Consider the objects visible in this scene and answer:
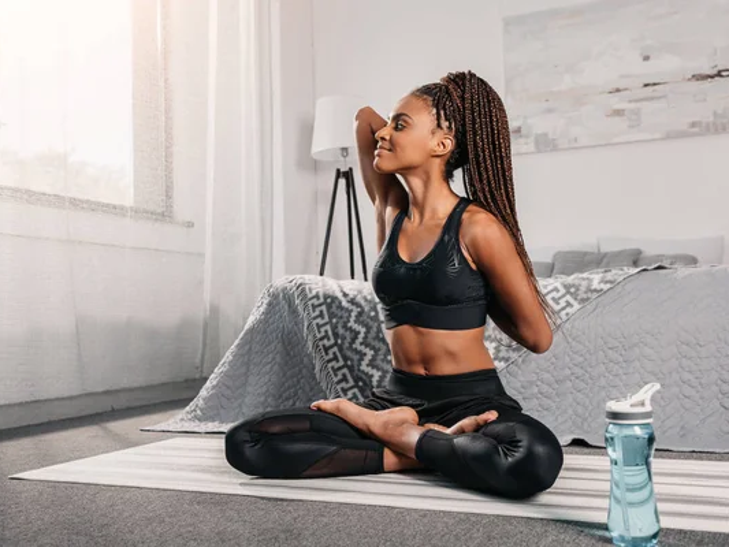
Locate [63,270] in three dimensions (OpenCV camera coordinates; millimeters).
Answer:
(-1082, -12, 2988)

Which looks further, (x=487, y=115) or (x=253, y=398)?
(x=253, y=398)

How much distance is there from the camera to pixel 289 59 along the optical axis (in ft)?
16.3

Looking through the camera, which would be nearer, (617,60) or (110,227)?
(110,227)

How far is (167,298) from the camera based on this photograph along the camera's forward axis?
11.7 ft

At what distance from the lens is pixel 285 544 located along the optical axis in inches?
47.4

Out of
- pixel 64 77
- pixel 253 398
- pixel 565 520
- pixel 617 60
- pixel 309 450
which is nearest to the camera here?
pixel 565 520

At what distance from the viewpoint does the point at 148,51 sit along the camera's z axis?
3543 mm

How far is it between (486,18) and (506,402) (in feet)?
11.7

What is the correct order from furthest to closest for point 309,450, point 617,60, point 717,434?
point 617,60 > point 717,434 > point 309,450

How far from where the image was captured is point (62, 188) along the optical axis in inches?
118

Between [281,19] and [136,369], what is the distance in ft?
8.09

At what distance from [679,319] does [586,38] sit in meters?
2.65

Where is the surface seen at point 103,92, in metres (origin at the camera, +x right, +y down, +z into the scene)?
(-1.03, -0.72, 3.28)

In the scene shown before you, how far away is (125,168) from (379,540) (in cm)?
251

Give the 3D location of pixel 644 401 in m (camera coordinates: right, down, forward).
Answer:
(0.37, 0.17, 1.08)

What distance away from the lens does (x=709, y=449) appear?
202 centimetres

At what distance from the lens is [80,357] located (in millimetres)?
3037

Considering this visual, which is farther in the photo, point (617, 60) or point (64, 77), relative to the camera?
point (617, 60)

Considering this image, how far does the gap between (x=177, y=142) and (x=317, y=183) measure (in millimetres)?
1541

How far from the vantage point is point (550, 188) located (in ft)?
14.7

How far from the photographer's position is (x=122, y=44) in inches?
134

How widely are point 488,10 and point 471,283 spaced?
3.48 m
